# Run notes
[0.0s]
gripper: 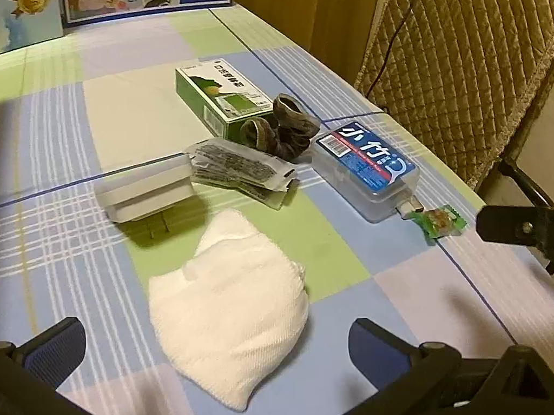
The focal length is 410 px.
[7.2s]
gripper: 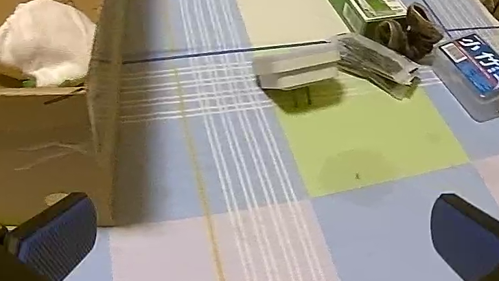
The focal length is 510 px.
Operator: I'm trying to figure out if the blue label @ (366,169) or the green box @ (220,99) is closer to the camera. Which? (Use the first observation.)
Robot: That would be the blue label.
